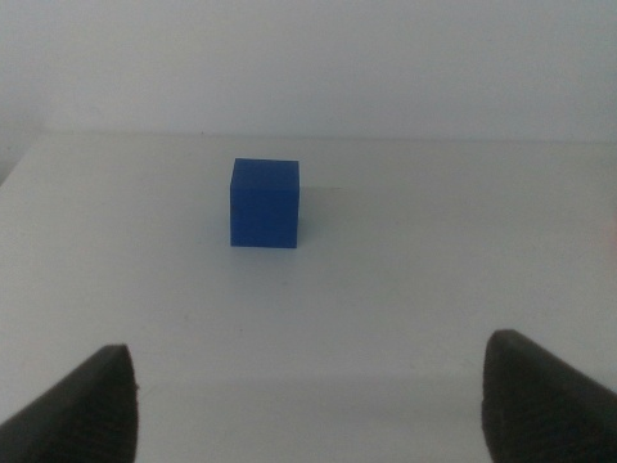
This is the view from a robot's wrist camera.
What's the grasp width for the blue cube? 1.9 inches.
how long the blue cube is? 2.6 inches.
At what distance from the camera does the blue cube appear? 16.7 inches.
